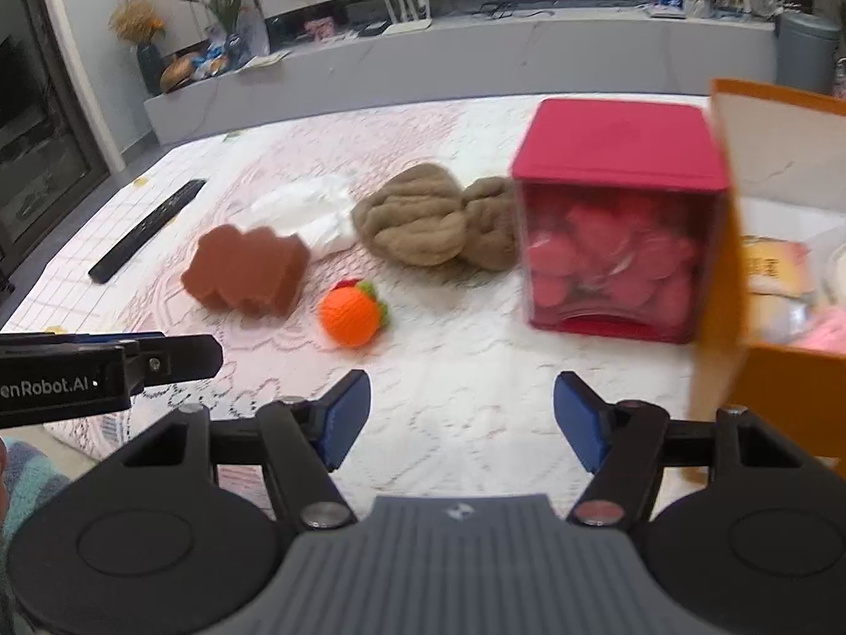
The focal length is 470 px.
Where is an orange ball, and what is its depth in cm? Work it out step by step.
Location: (347, 311)
Edges: (327, 293), (372, 338)
Size in pixels = sqrt((372 - 327)^2 + (338 - 293)^2) = 64 px
True size ≈ 4.2 cm
Distance = focal length * true size / size in pixels = 470 * 4.2 / 64 = 30.8 cm
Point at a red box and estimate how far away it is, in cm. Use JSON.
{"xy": [621, 187], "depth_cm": 22.0}
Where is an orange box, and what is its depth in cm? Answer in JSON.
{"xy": [805, 153], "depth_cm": 31.8}
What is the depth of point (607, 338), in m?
0.286
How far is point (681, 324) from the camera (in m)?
0.265
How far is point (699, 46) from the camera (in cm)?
140.6
